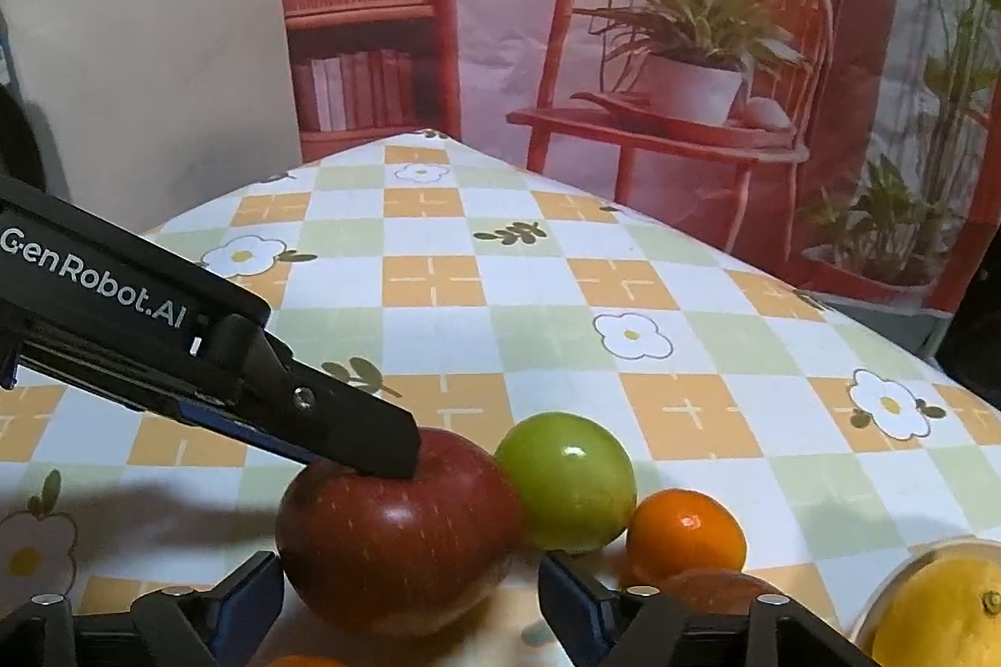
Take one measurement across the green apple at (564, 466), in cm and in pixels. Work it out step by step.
Actual size ≈ 4.7 cm
Opposite edges: (544, 412), (596, 549)
Apparent size = √((596 - 544)² + (549 - 412)²) = 147 px
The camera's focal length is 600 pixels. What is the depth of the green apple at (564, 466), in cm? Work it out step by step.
Distance from the camera = focal length × actual size / apparent size = 600 × 4.7 / 147 = 19.2 cm
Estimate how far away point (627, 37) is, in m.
0.600
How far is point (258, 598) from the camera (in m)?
0.112
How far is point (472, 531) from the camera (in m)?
0.130
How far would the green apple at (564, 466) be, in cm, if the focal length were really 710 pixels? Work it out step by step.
Distance from the camera = focal length × actual size / apparent size = 710 × 4.7 / 147 = 22.7 cm
